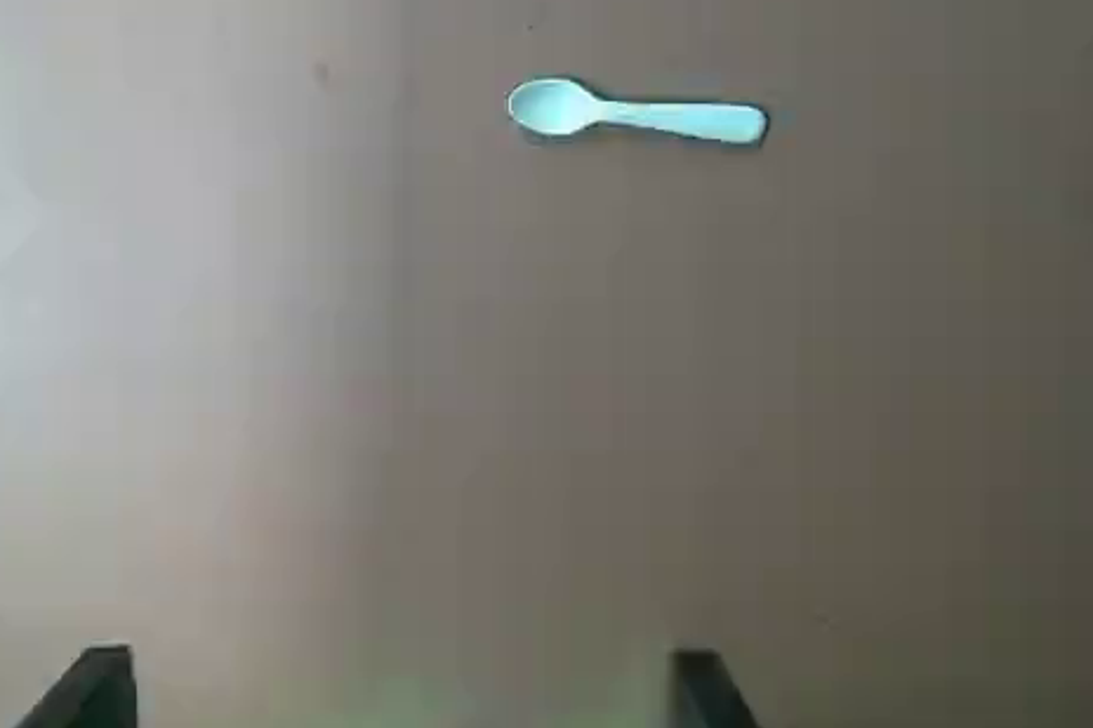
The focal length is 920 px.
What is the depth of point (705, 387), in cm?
61.7
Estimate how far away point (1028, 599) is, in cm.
65.5
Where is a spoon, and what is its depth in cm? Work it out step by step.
Location: (554, 107)
Edge pixels: (509, 104), (763, 117)
Apparent size = sqrt((763 - 509)**2 + (117 - 104)**2) = 254 px
Actual size ~ 15.8 cm
Distance = focal length * actual size / apparent size = 920 * 15.8 / 254 = 57.2 cm
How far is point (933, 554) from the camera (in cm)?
64.8
